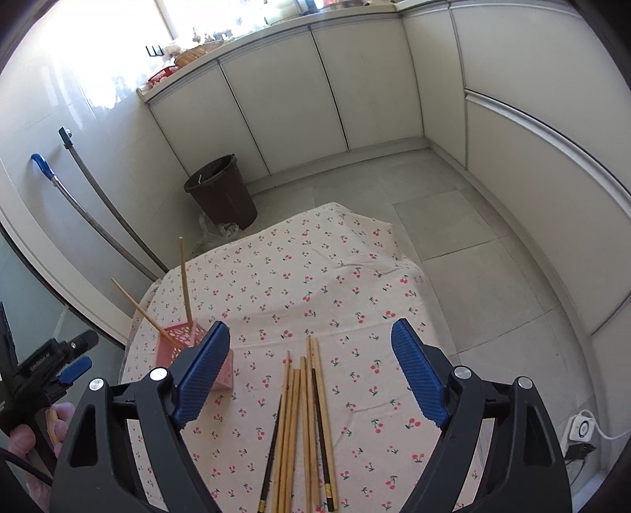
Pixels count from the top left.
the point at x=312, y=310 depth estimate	36.0cm
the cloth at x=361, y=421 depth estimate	23.7cm
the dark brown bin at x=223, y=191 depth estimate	90.0cm
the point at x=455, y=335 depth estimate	49.5cm
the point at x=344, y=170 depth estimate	114.5cm
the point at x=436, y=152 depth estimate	103.0cm
